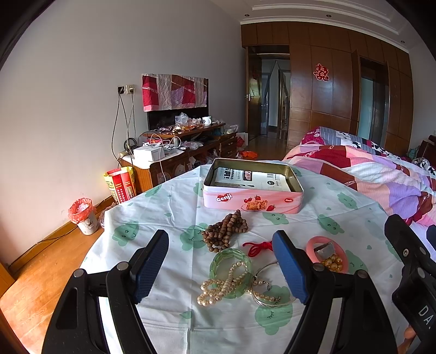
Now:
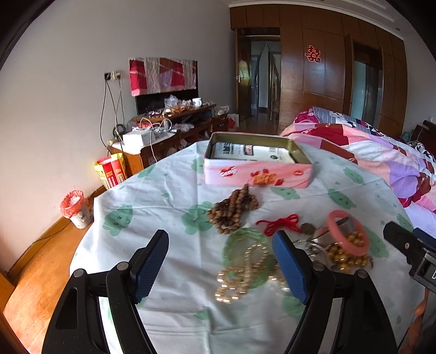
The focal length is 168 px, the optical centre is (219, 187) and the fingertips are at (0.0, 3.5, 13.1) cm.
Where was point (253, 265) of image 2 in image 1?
[233, 279]
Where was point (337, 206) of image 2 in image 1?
[323, 231]
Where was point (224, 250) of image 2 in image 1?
[211, 266]
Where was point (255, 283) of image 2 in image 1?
[233, 294]
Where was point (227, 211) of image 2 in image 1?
[218, 233]
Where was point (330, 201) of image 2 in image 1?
[318, 226]
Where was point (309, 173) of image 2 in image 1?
[299, 200]
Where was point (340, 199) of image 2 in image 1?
[328, 225]
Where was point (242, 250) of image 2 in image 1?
[227, 266]
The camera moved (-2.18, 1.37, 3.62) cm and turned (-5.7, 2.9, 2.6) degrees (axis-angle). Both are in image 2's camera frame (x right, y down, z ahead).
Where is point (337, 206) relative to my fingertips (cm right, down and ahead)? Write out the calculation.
Match in image 1: (323, 231)
Lens distortion: too large to triangulate
Depth: about 23.3 cm
Right of the camera: about 20.0 cm
Down from the camera: about 3.2 cm
Offset = (right, down, depth) - fingertips = (20.0, 3.2, 23.3) - (0.0, 3.5, 13.1) = (20.0, -0.3, 10.2) cm
Between the fingers? no
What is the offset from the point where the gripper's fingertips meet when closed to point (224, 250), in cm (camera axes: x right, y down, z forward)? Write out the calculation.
Match in image 1: (211, 266)
Lens distortion: small
Corrected for the turn = (211, 266) rotated by (5.7, -2.9, -2.6) degrees = (206, 247)
Shift in x = 206 - 224 = -18 px
Pixels from centre = 206 - 219 = -13 px
Depth = (focal length * move right - pixels from centre * move ahead) / shift = (168 * (-2.18) - (-13) * 3.62) / (-18) = (-366.24 - (-47.06)) / (-18) = -319.18 / (-18) = 17.7 cm
Right of the camera: about 0.6 cm
Down from the camera: about 7.0 cm
Offset = (right, down, depth) - fingertips = (0.6, 7.0, 17.7) - (0.0, 3.5, 13.1) = (0.6, 3.5, 4.6) cm
Between the fingers? no
